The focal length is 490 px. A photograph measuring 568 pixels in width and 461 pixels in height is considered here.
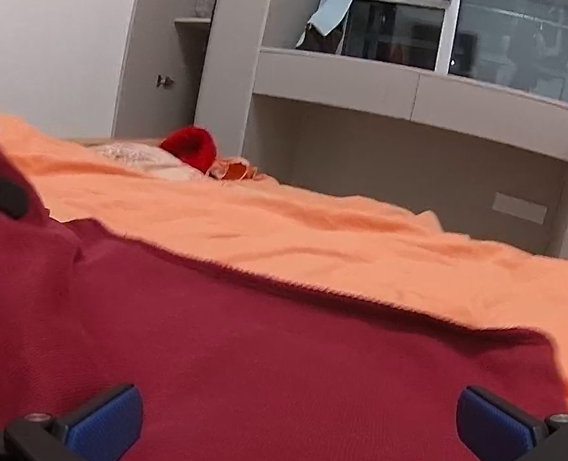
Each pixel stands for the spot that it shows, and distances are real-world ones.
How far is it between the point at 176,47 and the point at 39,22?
0.79 m

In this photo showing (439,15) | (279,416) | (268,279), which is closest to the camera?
(279,416)

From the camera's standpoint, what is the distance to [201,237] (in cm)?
51.5

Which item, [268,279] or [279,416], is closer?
[279,416]

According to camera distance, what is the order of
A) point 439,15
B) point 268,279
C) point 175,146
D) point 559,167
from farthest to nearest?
point 439,15 > point 559,167 > point 175,146 > point 268,279

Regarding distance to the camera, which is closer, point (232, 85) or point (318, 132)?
point (232, 85)

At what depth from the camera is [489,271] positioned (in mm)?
551

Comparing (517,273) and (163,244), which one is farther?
(517,273)

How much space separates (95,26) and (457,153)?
1.72 metres

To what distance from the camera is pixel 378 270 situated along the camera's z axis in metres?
0.48

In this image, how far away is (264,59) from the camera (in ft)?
6.60

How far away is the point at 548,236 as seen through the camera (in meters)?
2.00

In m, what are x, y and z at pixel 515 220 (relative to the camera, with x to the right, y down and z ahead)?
(1.065, -0.063, 2.088)

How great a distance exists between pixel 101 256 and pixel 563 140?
167.3cm

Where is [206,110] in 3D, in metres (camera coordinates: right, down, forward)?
(-0.349, -0.542, 2.149)

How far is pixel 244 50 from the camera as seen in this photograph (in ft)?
6.66

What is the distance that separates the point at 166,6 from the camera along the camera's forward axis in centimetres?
213.7

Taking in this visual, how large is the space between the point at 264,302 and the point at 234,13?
200.4 centimetres

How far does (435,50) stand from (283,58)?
0.92 m

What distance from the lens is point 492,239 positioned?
84.43 inches

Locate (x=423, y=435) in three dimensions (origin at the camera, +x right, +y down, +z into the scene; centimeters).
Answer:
(6.2, 9.1, 19.9)

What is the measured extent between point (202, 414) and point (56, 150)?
68.2cm

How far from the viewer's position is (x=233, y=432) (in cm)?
18.1
